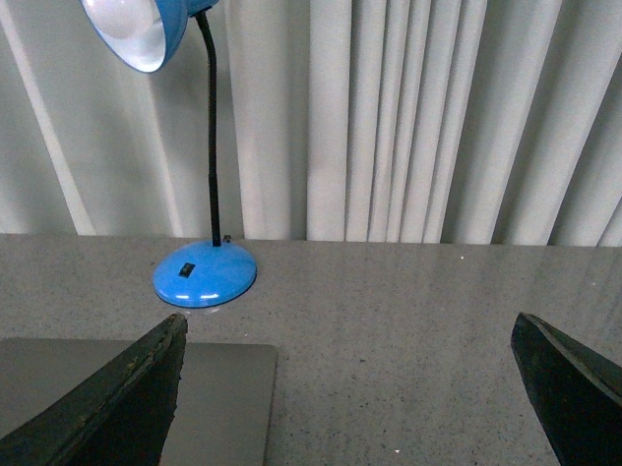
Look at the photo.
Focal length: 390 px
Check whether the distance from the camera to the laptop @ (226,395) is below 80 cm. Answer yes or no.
yes
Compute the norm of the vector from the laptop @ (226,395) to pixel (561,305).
about 42.5 cm
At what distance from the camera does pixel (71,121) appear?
about 54.8 cm
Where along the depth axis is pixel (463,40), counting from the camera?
about 46.3 cm
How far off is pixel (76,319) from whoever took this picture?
about 47.1 cm
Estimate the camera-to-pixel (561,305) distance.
about 49.7 cm
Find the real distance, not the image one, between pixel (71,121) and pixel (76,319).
about 27.8 cm
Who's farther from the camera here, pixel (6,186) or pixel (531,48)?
pixel (6,186)
